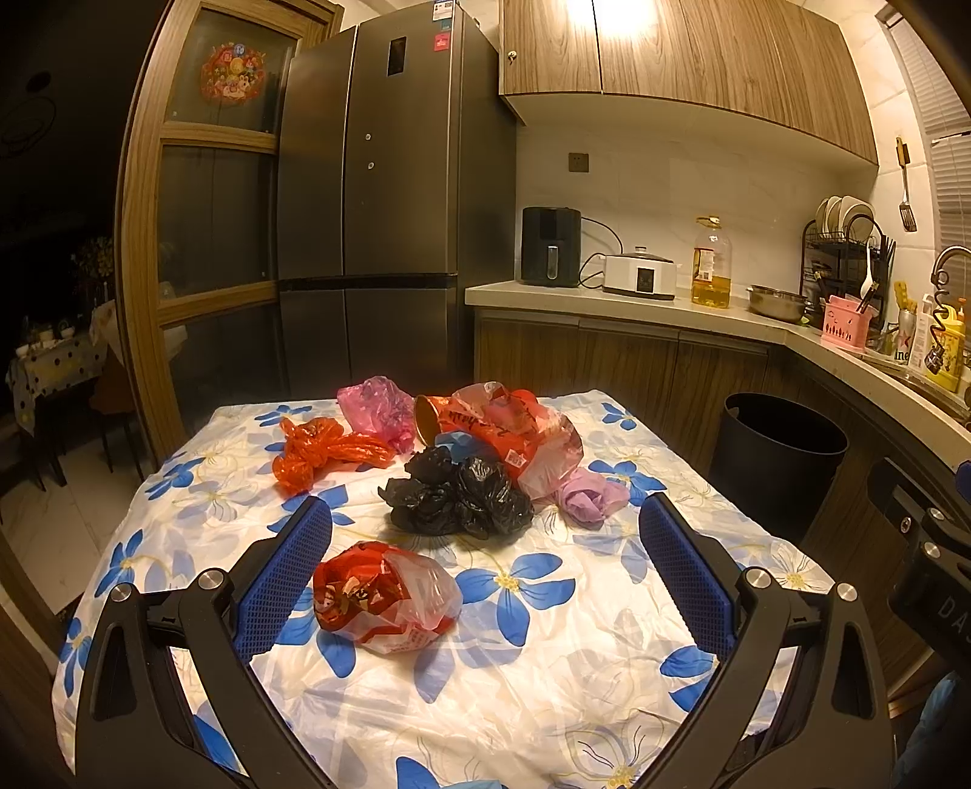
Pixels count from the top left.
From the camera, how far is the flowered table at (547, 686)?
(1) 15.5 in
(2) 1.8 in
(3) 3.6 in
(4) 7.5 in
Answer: (4)
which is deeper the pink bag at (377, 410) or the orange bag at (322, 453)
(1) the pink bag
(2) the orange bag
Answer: (1)
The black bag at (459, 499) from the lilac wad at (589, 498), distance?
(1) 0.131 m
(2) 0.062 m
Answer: (1)
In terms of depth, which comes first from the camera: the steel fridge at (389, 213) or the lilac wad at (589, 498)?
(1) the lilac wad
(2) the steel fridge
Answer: (1)
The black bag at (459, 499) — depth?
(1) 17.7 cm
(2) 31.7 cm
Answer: (2)
